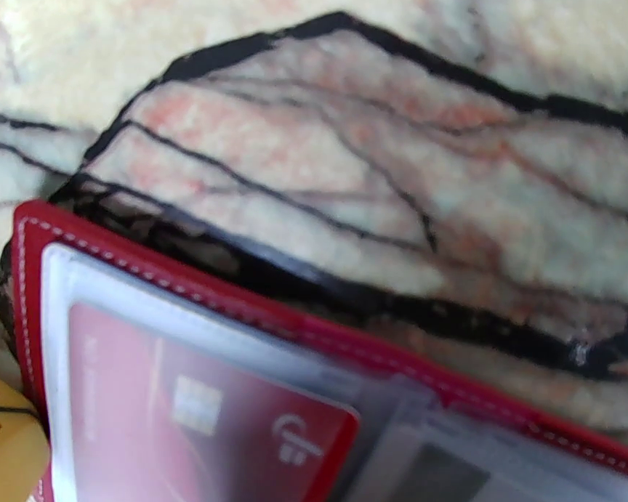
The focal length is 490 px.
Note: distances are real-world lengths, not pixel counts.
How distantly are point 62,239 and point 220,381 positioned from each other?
3.7 centimetres

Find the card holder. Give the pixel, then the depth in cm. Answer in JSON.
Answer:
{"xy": [355, 355], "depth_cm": 7.1}

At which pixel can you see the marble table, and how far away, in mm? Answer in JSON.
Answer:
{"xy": [355, 86], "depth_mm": 66}

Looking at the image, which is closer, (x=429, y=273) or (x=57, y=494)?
(x=429, y=273)

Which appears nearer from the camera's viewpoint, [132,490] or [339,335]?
[339,335]

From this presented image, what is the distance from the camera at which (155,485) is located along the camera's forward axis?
8.9 cm

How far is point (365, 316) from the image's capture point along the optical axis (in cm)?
7.6

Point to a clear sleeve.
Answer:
[65, 311]

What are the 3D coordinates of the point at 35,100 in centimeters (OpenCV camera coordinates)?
(-5.3, -3.0, 8.0)

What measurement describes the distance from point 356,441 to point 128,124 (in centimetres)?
6.5

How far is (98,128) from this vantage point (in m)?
0.08

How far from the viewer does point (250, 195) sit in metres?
0.07

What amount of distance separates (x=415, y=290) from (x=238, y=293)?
1.05 inches

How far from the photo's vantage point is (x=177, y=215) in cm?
7.9

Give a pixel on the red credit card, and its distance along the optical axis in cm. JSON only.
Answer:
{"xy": [187, 428], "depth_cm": 8.0}

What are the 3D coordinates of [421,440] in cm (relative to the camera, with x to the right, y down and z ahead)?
(1.8, 2.9, 7.2)

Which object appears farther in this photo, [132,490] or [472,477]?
[132,490]

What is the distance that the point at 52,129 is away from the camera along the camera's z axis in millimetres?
81

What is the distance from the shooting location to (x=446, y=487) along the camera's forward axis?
7.3 centimetres

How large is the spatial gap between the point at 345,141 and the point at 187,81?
0.03 metres

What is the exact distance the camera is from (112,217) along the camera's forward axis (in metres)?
0.08
